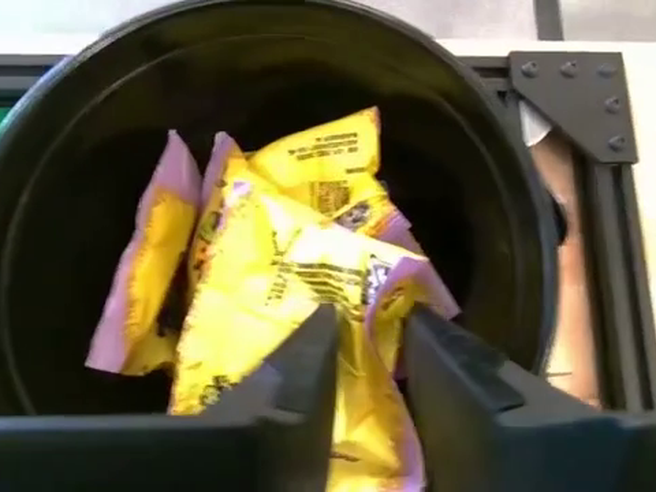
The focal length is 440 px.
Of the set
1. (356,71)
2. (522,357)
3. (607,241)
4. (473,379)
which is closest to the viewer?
(473,379)

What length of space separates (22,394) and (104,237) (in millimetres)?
52

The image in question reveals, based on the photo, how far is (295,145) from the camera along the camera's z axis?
14.4 centimetres

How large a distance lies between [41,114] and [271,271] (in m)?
0.072

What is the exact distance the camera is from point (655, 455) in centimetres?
3.4

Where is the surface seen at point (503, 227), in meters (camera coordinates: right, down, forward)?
(0.051, -0.005, 0.129)

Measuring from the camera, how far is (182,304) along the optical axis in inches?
6.03

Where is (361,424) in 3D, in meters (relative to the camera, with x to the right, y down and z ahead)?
(0.008, 0.041, 0.102)

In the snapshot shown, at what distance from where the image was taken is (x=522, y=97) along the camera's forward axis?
0.724ft

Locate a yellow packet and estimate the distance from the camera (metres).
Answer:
(286, 260), 0.120 metres

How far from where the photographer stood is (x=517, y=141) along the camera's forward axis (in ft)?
0.384

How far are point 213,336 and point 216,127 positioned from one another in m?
0.076

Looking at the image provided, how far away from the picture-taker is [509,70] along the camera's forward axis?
0.224 metres

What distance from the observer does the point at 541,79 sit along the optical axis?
220 mm

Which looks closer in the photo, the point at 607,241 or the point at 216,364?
the point at 216,364

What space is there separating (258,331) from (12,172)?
0.075 m

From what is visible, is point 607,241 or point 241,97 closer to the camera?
point 241,97

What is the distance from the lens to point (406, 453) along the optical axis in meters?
0.105
